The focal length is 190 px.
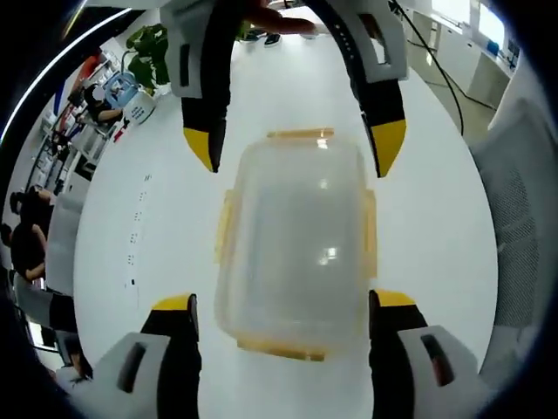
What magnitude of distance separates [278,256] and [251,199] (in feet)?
0.256

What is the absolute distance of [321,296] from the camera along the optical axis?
171 millimetres

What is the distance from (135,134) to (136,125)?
8.1cm

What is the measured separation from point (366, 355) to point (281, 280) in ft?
0.431

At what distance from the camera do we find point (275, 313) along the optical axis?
0.572ft

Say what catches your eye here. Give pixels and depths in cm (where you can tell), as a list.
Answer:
- clear box (296,236)
- white table (436,262): 14.9 cm

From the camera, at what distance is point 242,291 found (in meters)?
0.190

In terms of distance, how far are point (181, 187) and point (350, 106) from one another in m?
0.301

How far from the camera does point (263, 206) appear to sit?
220 millimetres

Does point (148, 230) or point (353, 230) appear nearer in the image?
point (353, 230)

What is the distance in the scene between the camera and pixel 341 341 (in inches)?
5.84

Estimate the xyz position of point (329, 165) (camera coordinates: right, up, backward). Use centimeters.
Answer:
(5.6, 5.4, -21.9)

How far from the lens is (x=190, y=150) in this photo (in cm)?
29.3

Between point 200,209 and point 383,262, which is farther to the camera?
point 200,209

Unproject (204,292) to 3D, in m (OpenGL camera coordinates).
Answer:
(-0.098, -0.104, -0.199)

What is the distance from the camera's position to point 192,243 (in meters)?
0.226

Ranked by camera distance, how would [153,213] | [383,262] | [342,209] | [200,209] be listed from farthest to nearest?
[153,213] > [200,209] > [342,209] > [383,262]

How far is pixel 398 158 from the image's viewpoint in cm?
20.0
